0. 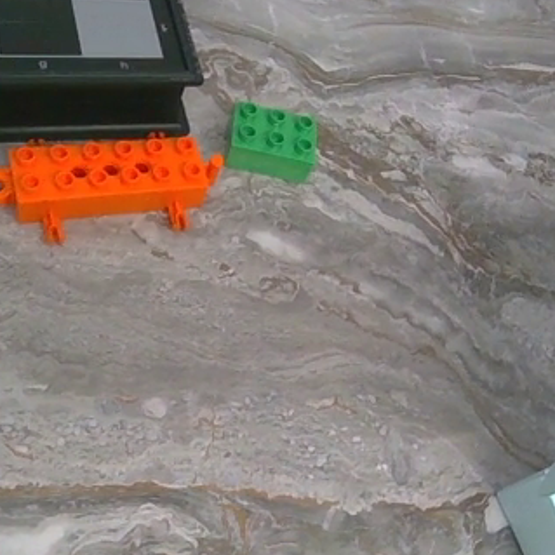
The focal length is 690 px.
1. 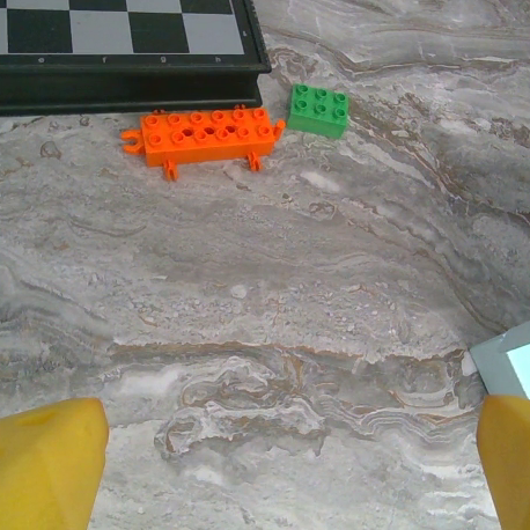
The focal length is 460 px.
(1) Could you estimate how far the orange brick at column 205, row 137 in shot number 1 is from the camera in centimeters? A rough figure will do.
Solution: Along the camera's viewing axis, the orange brick at column 205, row 137 in shot number 1 is 33 cm out.
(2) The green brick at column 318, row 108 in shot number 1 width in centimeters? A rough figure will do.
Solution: The span of the green brick at column 318, row 108 in shot number 1 from edge to edge is 5 cm.
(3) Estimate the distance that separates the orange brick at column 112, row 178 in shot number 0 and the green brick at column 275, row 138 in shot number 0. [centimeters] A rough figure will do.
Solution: In the real scene, the orange brick at column 112, row 178 in shot number 0 and the green brick at column 275, row 138 in shot number 0 are separated by 10 cm, point to point.
